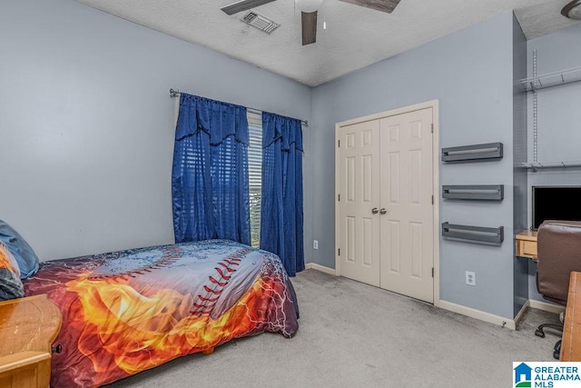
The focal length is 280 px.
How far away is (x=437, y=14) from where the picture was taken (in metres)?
2.50

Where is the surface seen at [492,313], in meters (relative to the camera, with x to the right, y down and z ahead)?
(1.81, 1.07, 2.53)

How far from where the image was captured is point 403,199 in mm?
3172

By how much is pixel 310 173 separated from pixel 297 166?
14.9 inches

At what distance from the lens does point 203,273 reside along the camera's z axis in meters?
1.99

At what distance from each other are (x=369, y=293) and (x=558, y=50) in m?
3.05

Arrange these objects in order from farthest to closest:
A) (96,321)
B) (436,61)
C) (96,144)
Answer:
(436,61), (96,144), (96,321)

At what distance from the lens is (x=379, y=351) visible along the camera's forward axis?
2.06 metres

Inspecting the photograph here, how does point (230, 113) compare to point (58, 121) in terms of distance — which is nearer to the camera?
point (58, 121)

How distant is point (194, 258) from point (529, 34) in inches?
149

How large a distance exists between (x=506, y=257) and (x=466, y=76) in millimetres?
1711

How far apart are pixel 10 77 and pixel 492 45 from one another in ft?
13.0

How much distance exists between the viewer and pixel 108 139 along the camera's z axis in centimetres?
252

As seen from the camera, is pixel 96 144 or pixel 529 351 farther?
pixel 96 144

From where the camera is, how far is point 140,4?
2.39m

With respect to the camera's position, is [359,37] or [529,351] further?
[359,37]

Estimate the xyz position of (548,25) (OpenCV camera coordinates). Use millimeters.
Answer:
(2410, -1567, 2625)

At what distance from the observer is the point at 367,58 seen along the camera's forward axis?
3.31 meters

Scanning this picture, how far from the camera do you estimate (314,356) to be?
6.51 feet

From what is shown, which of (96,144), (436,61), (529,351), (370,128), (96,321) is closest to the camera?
(96,321)

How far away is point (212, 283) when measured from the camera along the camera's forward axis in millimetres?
1995

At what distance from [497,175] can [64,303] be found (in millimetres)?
3310

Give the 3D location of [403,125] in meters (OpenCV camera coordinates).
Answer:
(1.27, -0.76, 3.16)
